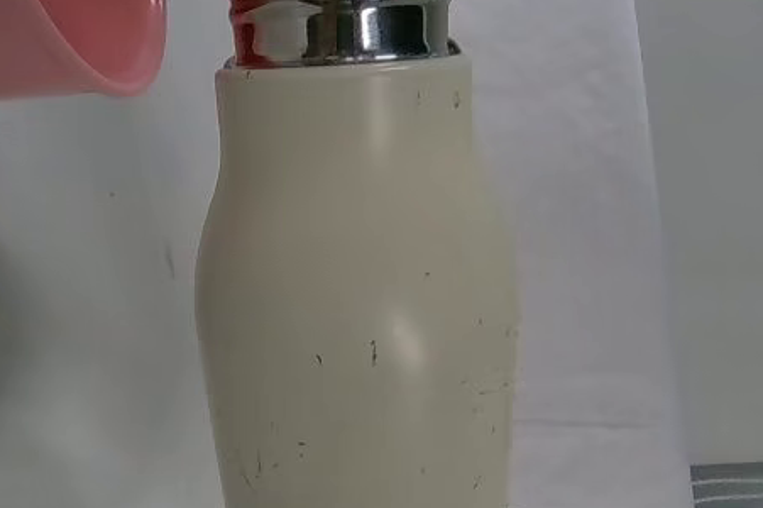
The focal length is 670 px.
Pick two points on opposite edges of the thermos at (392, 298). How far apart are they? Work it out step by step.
Actual size ≈ 6.3 cm
Edges: (196, 306), (517, 294)
Size in pixels = √((517 − 196)² + (306 − 294)²) = 321 px
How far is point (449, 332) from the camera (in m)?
0.121
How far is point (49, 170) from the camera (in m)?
0.249
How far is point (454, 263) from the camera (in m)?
0.119
